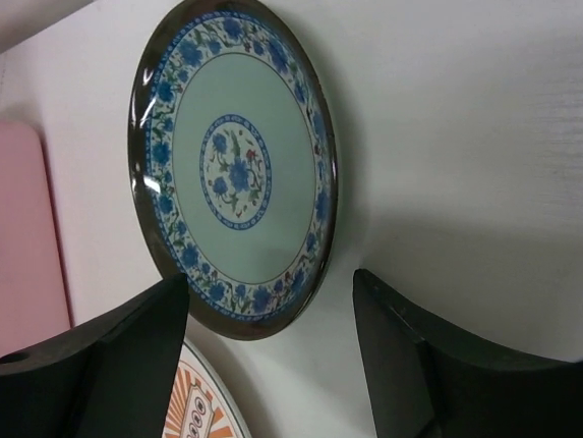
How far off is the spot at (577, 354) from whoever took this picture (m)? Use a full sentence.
The spot at (577, 354) sits 0.11 metres from the camera.
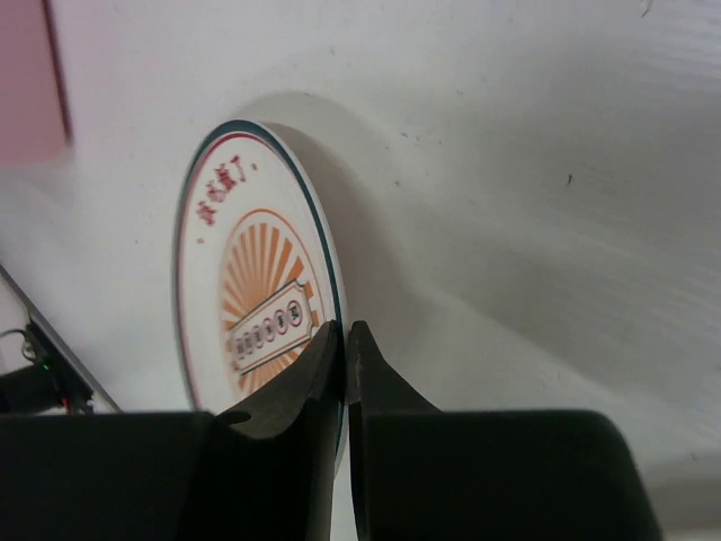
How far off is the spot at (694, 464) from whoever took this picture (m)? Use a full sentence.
The spot at (694, 464) sits 0.13 metres from the camera.
